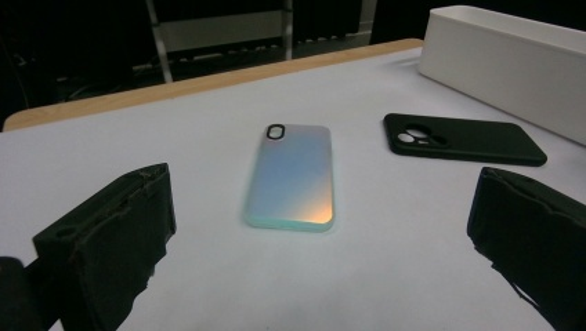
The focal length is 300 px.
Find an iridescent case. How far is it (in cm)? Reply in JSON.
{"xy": [293, 177], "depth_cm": 27.8}
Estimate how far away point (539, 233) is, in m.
0.068
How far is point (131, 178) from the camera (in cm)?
7.7
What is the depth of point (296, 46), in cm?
243.1
